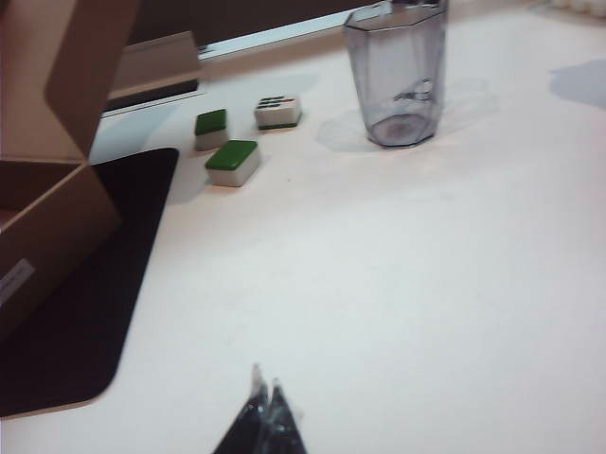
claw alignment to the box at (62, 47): left 0.162 m, up 0.032 m
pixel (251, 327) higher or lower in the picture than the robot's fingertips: higher
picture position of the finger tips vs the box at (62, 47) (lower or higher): lower
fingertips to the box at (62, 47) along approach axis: 0.245 m
